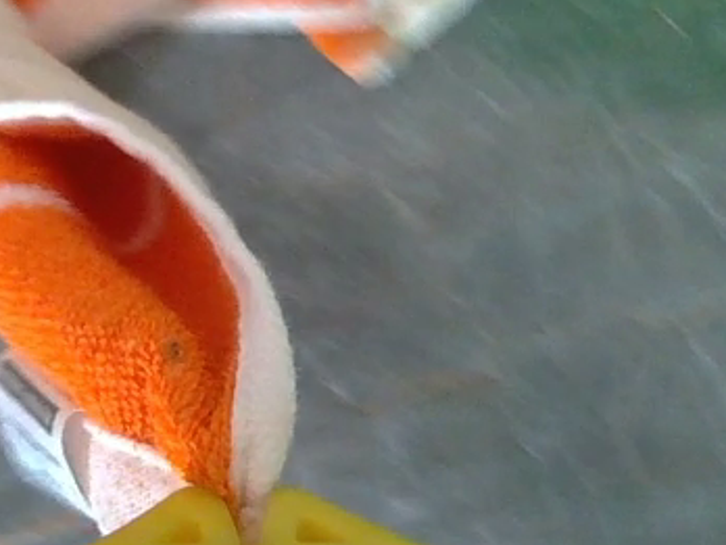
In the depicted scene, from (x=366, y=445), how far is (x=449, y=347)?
1.26 inches

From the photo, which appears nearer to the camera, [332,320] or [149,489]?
[149,489]

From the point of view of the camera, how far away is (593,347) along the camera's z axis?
198 mm

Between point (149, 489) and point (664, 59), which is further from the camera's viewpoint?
point (664, 59)

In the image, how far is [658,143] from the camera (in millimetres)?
196

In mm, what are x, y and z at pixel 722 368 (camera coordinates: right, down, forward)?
(79, 21, 194)

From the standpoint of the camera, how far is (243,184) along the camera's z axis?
212mm

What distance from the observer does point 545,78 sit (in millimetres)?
200

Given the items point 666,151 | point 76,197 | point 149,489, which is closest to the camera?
point 149,489

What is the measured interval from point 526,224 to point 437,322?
3.2cm

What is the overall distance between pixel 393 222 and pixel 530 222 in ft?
0.107

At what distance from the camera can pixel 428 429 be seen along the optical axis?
204 millimetres

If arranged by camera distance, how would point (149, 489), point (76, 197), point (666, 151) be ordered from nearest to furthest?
point (149, 489)
point (76, 197)
point (666, 151)

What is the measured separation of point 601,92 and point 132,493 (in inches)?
5.69

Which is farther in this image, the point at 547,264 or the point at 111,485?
the point at 547,264

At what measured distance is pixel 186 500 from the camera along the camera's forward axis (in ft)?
0.286

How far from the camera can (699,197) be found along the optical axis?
19.5 cm

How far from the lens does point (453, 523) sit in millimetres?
203

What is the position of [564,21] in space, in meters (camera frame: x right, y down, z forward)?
(0.048, -0.060, 0.199)

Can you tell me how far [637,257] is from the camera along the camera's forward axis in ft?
0.646

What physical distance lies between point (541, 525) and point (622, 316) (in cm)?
5.2

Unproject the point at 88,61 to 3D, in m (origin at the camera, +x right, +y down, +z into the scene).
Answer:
(-0.077, -0.059, 0.220)

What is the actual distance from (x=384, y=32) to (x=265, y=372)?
4.85 inches
